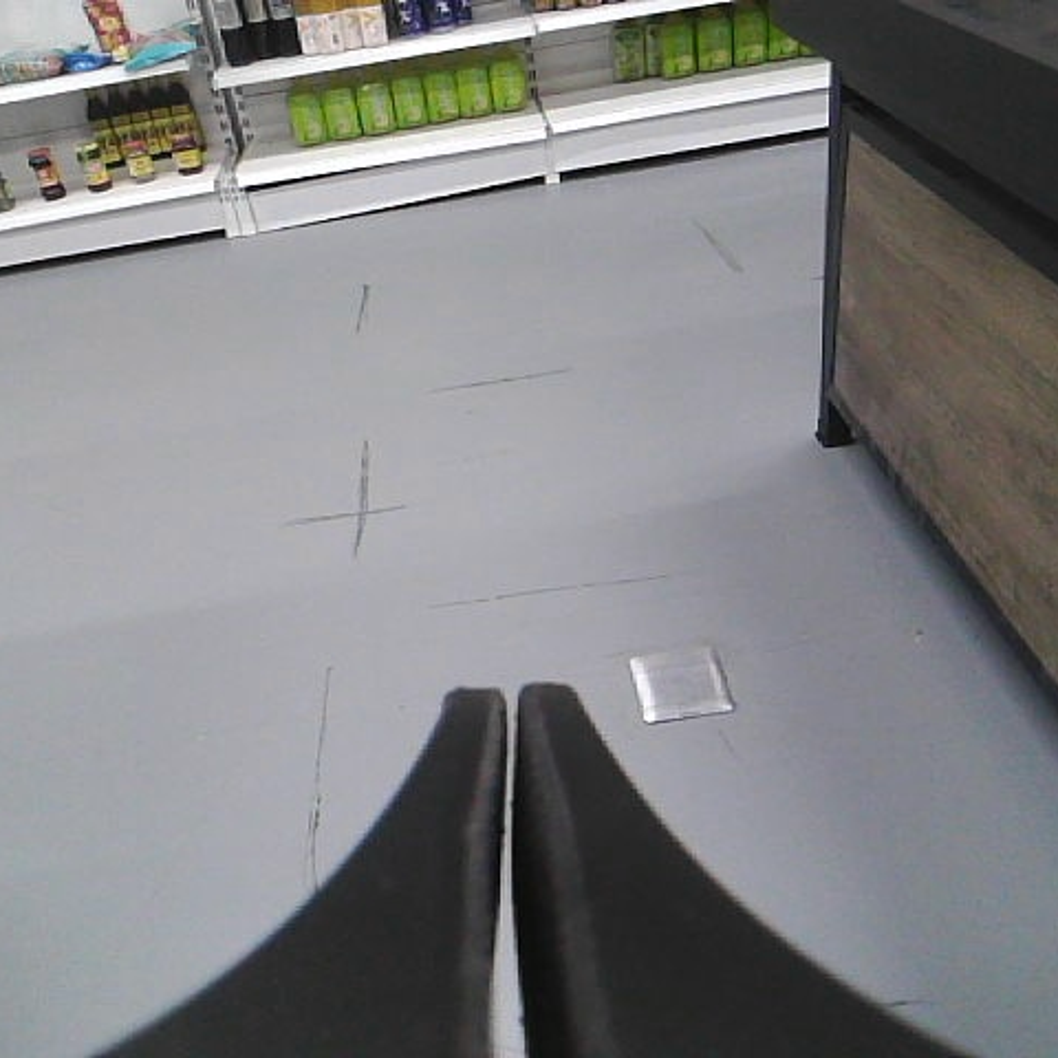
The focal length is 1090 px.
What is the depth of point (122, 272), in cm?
309.7
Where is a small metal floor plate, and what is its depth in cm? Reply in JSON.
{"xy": [682, 682], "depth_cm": 142.5}
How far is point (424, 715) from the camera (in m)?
1.444
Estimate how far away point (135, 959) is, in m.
1.198
